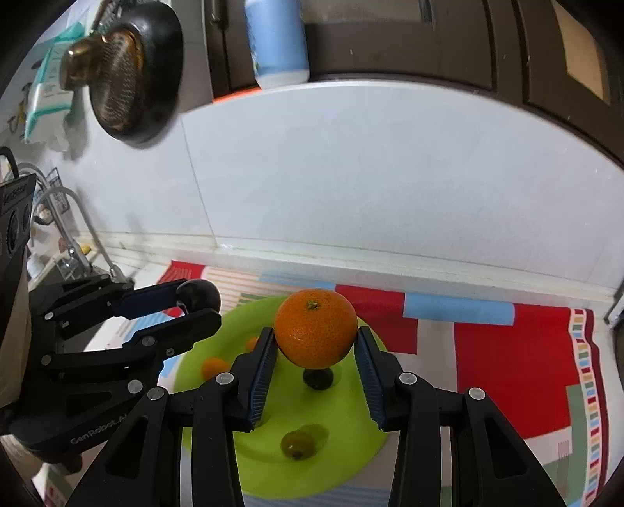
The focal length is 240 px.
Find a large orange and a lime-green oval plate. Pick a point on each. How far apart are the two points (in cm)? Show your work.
Large orange: pixel (315, 328), depth ≈ 10.0 cm
Lime-green oval plate: pixel (336, 416), depth ≈ 18.5 cm
Gap across the image ≈ 10.8 cm
Depth gap = 18.5 - 10.0 = 8.5 cm
Straight-line distance = sqrt(gap across the image^2 + depth gap^2) = sqrt(10.8^2 + 8.5^2) = 13.7 cm
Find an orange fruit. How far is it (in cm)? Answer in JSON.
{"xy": [213, 367], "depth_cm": 20.1}
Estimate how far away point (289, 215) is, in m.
0.278
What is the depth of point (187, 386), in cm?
20.0
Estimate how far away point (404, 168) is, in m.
0.205
